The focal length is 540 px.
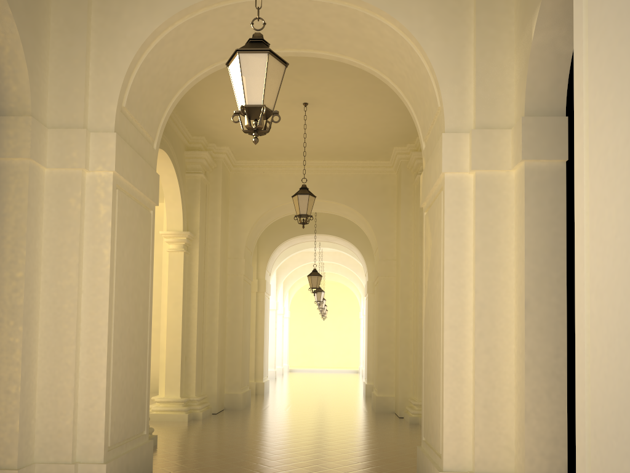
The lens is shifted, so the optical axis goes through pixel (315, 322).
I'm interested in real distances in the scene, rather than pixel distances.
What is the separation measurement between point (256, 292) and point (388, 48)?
1294 cm

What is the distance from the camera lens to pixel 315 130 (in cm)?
1226

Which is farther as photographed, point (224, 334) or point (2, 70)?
point (224, 334)

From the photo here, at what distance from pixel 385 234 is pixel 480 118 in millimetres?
8620

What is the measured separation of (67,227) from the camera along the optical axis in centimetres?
578

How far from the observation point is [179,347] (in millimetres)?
12219

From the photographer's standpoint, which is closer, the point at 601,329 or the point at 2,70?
the point at 601,329

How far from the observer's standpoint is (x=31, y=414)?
5627 mm

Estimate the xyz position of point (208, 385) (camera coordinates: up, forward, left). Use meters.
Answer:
(-1.56, 13.29, 2.63)

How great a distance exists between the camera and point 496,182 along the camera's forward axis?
5.64 meters

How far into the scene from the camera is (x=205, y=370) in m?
13.3

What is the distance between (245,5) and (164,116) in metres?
1.83

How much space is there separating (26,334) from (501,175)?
518cm

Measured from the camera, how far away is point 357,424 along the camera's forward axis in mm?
11823

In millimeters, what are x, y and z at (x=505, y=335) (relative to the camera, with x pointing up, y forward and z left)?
(-138, 5567, -1967)

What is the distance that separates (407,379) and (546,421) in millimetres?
7893

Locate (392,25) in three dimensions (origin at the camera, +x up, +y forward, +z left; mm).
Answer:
(3331, 6049, -874)

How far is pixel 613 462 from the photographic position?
222 cm

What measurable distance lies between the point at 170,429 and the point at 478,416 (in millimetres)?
7014

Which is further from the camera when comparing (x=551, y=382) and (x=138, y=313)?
(x=138, y=313)

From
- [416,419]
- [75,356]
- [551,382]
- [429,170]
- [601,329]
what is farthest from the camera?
[416,419]

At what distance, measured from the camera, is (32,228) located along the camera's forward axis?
560cm

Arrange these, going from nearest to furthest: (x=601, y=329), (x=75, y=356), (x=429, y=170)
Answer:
(x=601, y=329) → (x=75, y=356) → (x=429, y=170)
